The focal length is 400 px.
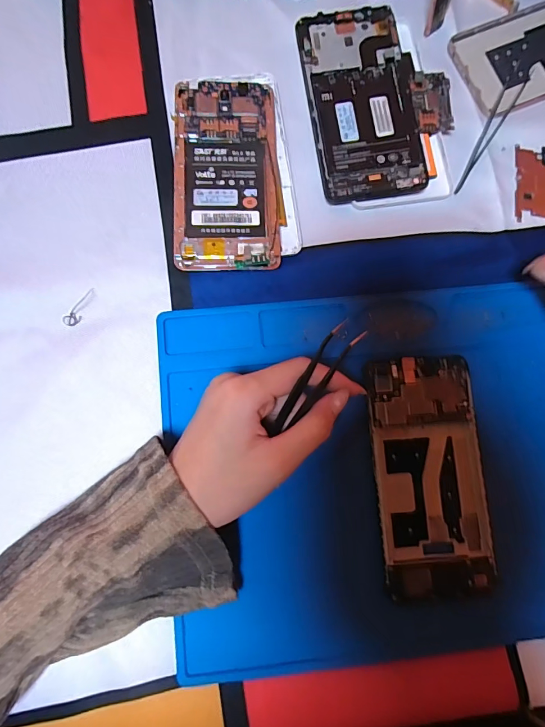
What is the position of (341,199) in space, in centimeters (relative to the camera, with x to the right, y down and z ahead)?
(4.9, -11.7, 28.2)

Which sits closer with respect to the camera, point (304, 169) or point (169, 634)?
point (169, 634)

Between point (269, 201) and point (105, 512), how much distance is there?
219mm

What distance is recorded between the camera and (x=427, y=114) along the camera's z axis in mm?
292

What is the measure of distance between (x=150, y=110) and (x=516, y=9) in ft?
0.985

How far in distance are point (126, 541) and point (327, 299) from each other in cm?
19.0

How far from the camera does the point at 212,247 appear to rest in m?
0.267

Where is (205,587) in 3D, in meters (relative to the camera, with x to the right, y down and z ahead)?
(-0.039, 0.130, 0.231)

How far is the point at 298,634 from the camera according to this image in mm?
252

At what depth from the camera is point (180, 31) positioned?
12.03 inches

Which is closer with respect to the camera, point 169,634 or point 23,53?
point 169,634

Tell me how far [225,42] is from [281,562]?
15.07 inches

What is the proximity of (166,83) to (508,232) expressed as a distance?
277mm

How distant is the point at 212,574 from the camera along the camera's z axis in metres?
0.231

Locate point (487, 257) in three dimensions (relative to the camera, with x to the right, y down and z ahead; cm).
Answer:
(15.6, -7.7, 28.8)

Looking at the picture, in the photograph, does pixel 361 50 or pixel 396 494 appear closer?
pixel 396 494

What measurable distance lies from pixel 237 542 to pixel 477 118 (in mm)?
353

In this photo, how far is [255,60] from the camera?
30.3cm

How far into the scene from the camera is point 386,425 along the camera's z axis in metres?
0.261

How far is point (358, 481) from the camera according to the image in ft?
0.873

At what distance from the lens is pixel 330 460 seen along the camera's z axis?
0.874ft
